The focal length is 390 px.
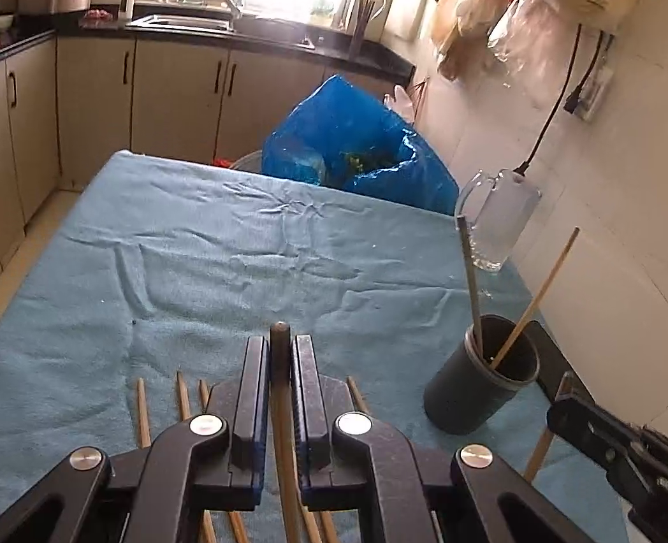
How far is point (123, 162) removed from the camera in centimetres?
53.7

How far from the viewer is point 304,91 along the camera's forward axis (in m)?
1.408

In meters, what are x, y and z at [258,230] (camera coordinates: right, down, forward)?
(-0.100, -0.055, 0.513)

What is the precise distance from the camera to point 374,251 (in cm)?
55.8

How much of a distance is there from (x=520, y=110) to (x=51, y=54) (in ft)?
5.303

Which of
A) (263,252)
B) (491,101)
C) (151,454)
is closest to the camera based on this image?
(151,454)

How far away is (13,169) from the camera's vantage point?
1012 mm

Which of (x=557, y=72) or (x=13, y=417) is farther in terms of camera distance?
(x=557, y=72)

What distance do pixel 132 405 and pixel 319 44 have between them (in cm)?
165.7

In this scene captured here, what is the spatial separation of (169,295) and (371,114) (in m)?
0.664

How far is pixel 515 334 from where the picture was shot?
0.353m

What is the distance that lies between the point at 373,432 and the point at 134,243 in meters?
0.422

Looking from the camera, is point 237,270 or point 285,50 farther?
point 285,50

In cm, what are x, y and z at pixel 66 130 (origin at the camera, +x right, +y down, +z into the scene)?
(-113.7, -60.0, 131.7)

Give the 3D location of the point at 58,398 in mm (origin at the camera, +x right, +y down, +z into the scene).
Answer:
(-224, 112, 256)

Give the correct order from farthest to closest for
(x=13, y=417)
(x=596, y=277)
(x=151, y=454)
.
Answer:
(x=596, y=277) → (x=13, y=417) → (x=151, y=454)

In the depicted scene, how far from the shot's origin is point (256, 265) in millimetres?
462

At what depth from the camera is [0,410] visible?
220 millimetres

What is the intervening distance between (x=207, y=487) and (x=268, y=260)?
41.8cm

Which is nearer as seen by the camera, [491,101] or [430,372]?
[430,372]

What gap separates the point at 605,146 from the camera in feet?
1.857

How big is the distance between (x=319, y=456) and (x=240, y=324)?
326 millimetres

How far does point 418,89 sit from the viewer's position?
1341 millimetres
